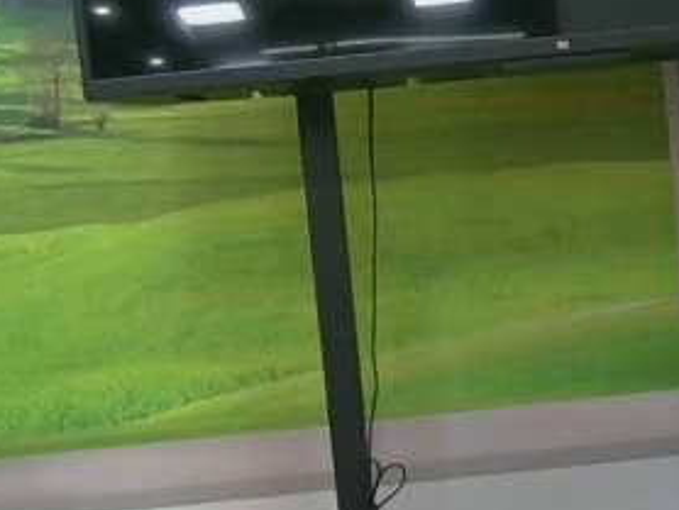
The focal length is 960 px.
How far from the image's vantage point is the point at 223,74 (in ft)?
3.302

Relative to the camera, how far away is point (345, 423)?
108.2 cm

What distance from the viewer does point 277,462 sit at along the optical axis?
4.044ft

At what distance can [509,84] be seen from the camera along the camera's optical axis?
1228mm

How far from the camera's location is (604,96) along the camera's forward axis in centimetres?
121.6

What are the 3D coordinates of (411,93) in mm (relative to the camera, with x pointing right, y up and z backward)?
(93, 201, -1241)

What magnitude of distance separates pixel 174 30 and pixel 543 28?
36.9cm

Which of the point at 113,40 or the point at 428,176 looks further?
the point at 428,176

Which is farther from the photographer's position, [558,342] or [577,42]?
[558,342]

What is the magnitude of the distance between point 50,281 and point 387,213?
44.6cm

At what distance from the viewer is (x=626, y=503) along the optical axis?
3.848 ft

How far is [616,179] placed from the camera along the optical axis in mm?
1206

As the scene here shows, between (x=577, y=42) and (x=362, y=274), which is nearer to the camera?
(x=577, y=42)

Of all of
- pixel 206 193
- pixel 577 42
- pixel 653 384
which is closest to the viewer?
pixel 577 42

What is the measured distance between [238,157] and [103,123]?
0.179 meters

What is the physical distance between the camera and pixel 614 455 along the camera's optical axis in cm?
117.9

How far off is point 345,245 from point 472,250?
0.203m

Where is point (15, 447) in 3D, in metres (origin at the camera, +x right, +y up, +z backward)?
(-0.422, -0.255, -1.278)

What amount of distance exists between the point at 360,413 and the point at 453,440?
18.3 centimetres

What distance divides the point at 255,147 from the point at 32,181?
0.958 ft

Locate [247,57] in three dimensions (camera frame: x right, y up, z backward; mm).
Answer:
(-89, 195, -1005)

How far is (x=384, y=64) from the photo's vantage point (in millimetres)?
994

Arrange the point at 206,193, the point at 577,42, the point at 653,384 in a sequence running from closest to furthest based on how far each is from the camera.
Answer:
1. the point at 577,42
2. the point at 653,384
3. the point at 206,193
